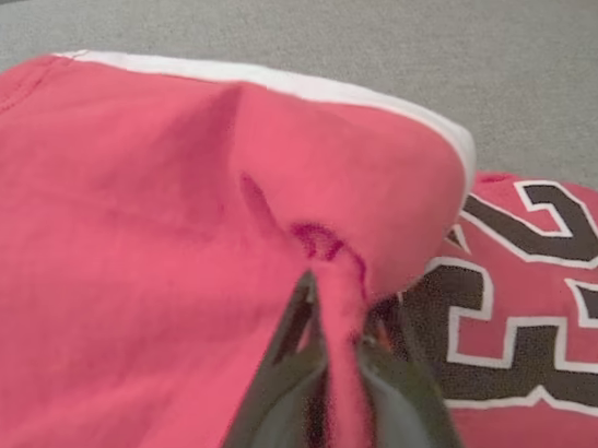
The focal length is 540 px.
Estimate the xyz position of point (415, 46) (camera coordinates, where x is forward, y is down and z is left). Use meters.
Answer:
(0.253, -0.084, -0.055)

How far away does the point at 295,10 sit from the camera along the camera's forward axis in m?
0.271

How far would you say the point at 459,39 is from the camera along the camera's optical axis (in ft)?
0.838

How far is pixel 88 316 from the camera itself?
0.430 feet

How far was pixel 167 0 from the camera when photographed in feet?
0.925

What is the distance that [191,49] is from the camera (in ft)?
0.838

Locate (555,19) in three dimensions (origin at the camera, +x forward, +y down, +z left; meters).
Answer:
(0.268, -0.105, -0.131)

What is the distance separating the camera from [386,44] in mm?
253

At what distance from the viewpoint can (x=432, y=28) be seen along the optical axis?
26.0 cm

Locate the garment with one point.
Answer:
(543, 326)

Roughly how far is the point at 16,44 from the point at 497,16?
236 mm

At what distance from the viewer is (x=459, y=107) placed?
0.229 metres

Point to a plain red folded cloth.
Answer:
[73, 240]
